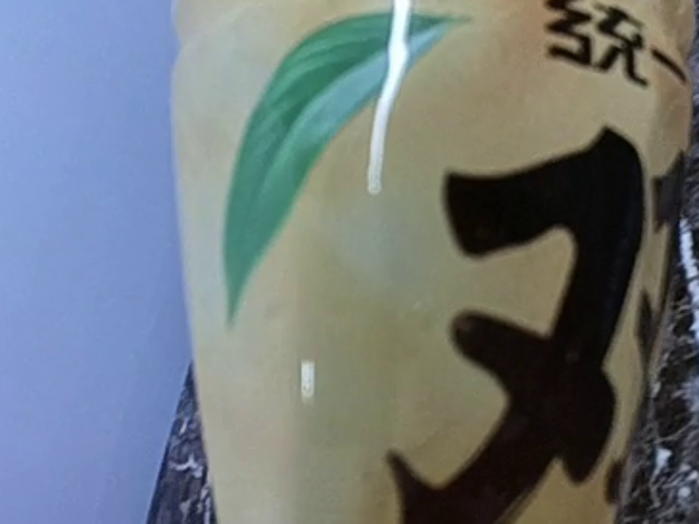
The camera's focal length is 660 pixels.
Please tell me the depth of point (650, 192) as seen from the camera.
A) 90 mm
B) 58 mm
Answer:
B
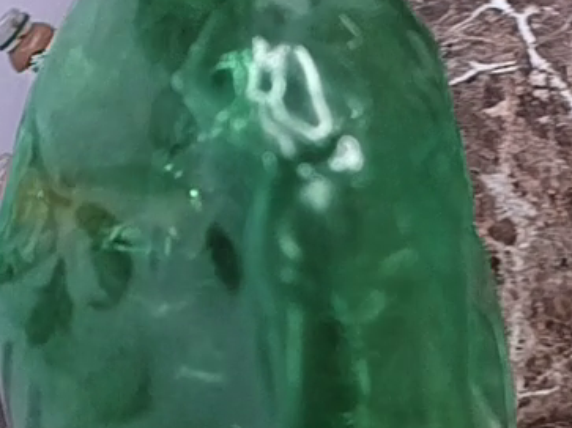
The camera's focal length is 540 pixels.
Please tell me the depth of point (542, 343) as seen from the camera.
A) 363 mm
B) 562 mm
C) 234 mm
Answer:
C
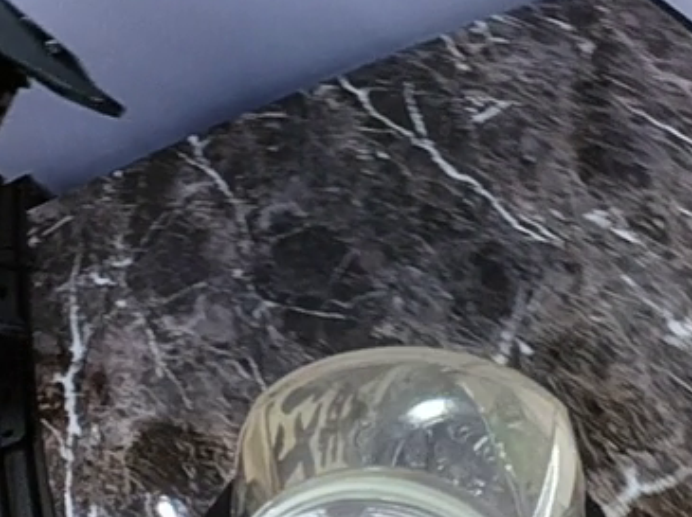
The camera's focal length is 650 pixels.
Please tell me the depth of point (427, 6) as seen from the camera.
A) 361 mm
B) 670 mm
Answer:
B
